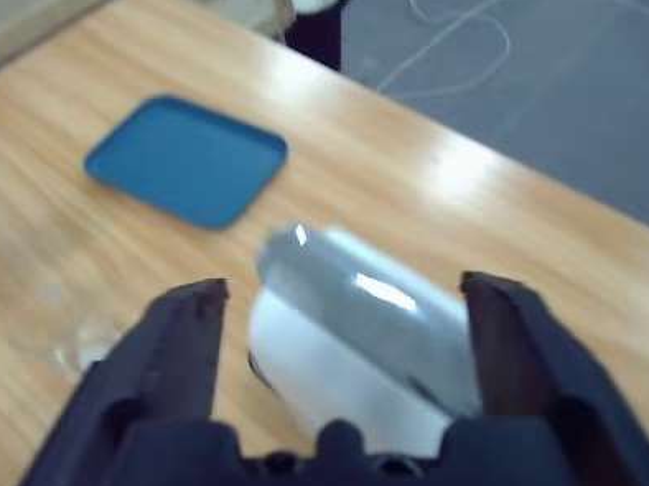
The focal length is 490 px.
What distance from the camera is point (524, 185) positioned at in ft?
1.94

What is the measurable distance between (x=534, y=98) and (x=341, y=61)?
0.72m

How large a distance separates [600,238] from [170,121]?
0.56 metres

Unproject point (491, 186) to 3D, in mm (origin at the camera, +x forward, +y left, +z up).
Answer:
(593, -200, 66)

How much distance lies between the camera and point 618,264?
51.7 centimetres

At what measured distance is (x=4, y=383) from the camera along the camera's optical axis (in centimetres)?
49.0

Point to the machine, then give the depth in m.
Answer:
[366,325], 0.257 m

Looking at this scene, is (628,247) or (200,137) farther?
(200,137)

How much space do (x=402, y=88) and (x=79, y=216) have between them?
149.1 cm

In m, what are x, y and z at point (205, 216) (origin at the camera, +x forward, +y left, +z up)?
(0.596, 0.142, 0.030)

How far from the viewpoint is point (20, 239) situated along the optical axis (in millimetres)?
600

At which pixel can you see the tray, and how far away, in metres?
(188,157), 0.657 metres

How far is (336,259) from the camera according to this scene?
0.28 m

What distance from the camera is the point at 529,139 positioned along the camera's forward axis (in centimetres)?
167.8

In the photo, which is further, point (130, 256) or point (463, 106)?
point (463, 106)

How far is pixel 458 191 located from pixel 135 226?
1.270ft

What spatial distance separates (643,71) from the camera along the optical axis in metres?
1.83

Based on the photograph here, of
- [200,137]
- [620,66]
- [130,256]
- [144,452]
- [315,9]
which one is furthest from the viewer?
[620,66]

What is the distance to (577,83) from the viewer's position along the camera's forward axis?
1.82 m
